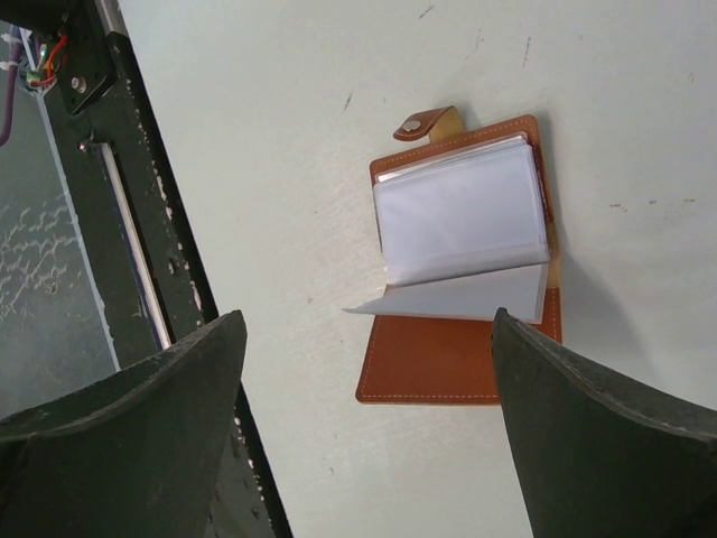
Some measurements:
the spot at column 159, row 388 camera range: 9.0 centimeters
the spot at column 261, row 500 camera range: 36.7 centimeters
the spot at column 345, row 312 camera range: 31.9 centimeters
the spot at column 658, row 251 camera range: 22.9 centimeters
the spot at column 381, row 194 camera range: 29.4 centimeters
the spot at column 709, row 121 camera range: 21.6 centimeters
